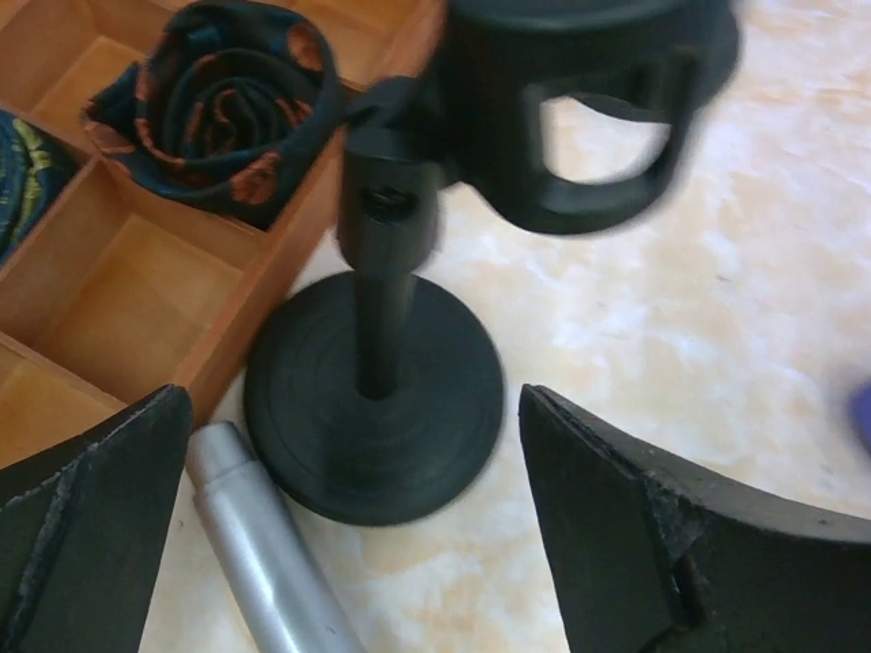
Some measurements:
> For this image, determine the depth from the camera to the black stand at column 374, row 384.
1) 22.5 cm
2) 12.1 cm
1) 22.5 cm
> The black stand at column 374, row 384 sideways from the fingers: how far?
Right by 0.8 cm
